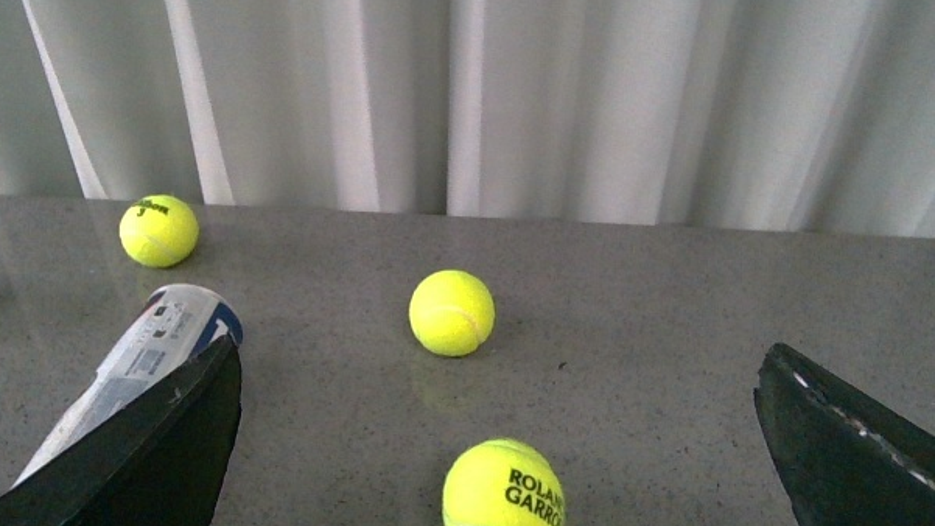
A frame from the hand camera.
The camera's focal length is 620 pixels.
Operator: For alignment with the can at pixel (182, 318), would you move the gripper left or right?
Robot: left
